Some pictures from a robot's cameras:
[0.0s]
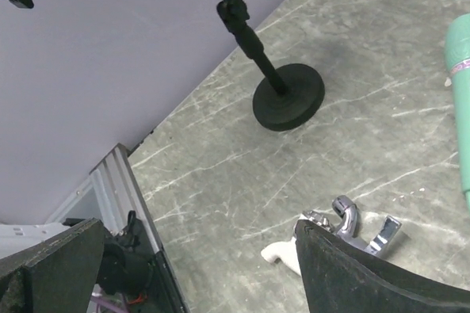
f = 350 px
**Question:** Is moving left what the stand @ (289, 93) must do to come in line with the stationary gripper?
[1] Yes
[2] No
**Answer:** 1

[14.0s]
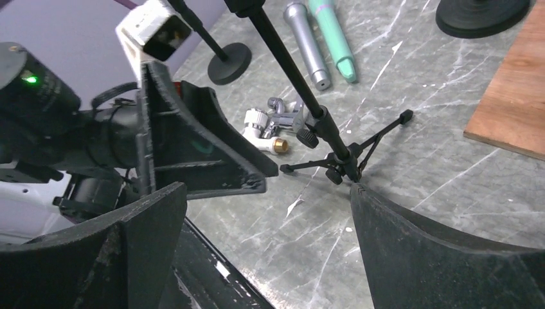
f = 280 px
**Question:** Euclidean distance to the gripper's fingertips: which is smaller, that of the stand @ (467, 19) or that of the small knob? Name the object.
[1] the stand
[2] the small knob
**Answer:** 2

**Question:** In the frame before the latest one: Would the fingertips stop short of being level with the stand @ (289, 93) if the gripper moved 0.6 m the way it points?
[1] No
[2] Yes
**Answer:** 1

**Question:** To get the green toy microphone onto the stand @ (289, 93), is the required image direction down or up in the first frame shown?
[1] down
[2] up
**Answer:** 1

